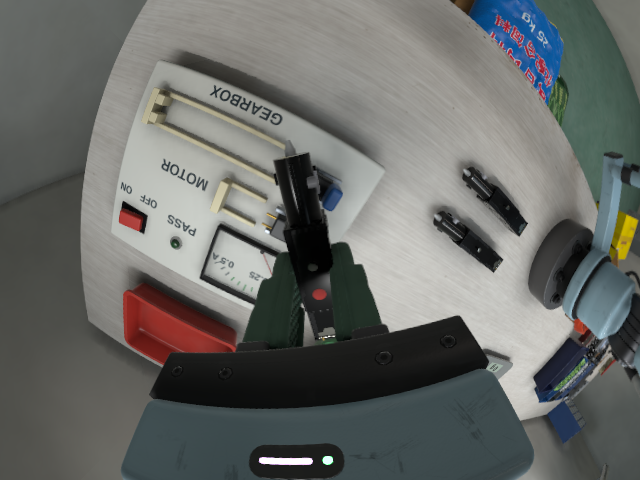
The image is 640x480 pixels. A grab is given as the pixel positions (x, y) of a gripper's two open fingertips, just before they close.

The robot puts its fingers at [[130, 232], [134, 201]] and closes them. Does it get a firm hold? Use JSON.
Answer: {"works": true}

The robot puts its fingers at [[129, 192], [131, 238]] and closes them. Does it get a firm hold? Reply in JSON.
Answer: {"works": true}

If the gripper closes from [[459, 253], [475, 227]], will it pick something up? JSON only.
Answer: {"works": true}

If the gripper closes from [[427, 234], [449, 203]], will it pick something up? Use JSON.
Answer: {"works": false, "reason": "off_balance"}

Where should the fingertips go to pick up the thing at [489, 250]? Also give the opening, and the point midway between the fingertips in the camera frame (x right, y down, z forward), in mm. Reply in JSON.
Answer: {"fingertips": [[456, 254], [477, 225]], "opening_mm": 45, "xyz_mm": [180, 0, 262]}

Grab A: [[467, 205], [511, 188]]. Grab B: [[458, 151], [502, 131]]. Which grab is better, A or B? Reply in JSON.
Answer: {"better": "A", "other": "misses"}

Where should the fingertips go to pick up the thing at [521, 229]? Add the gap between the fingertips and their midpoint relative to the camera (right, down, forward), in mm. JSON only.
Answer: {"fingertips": [[484, 216], [503, 186]], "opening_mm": 46, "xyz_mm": [210, -47, 241]}

